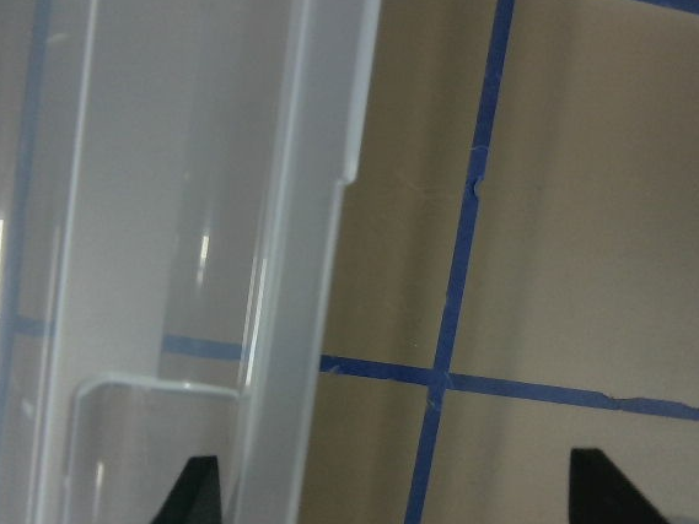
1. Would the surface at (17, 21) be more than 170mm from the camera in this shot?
Yes.
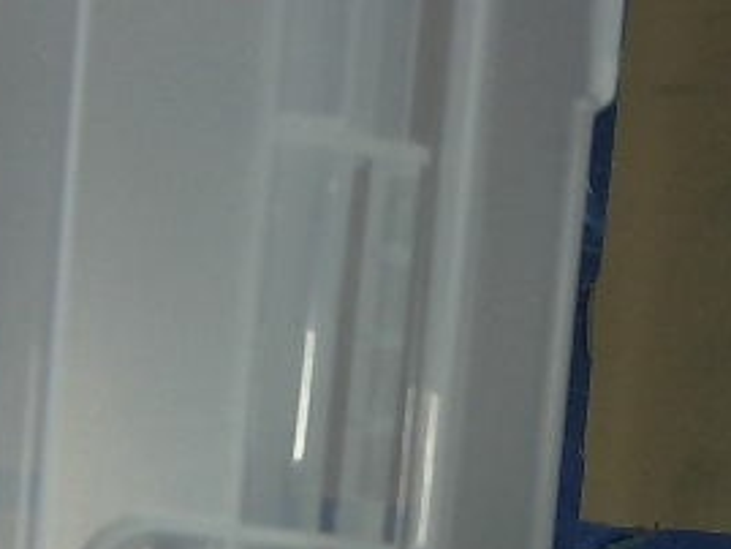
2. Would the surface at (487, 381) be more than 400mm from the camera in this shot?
No.
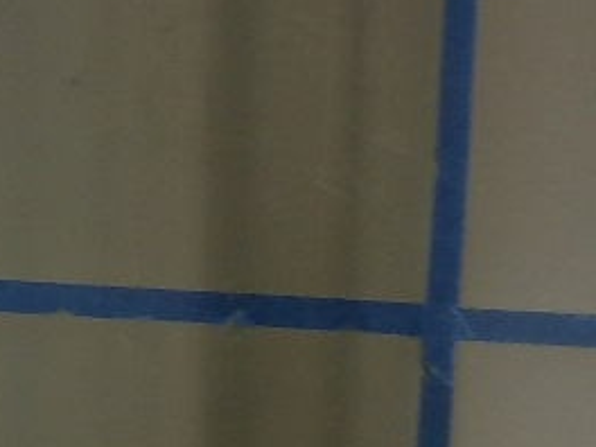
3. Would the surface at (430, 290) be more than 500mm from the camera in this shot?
No.
